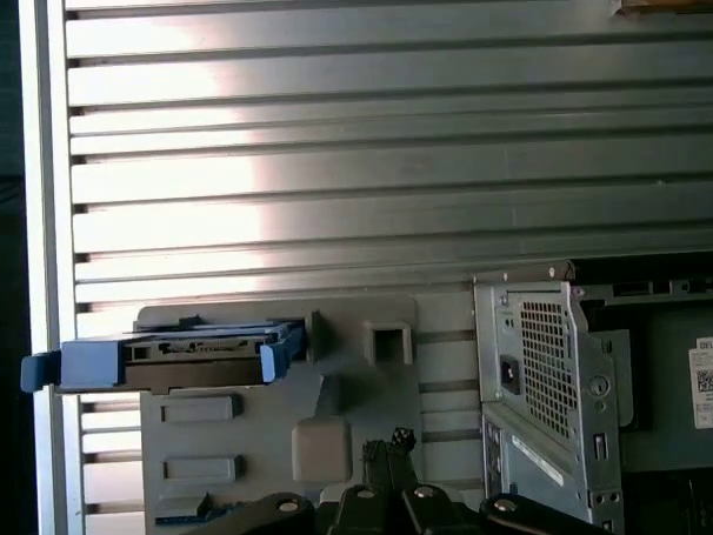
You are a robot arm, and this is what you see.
The distance from the camera to the disk at (198, 350) comes out to 21.5 cm.
The surface at (393, 405) appears at a camera distance of 36.2 cm.
The depth of the surface at (558, 60) is 38.3 cm.
The z-distance from the camera to the surface at (40, 528) is 35.3 cm.
In camera coordinates, the surface at (224, 77) has a depth of 37.6 cm.
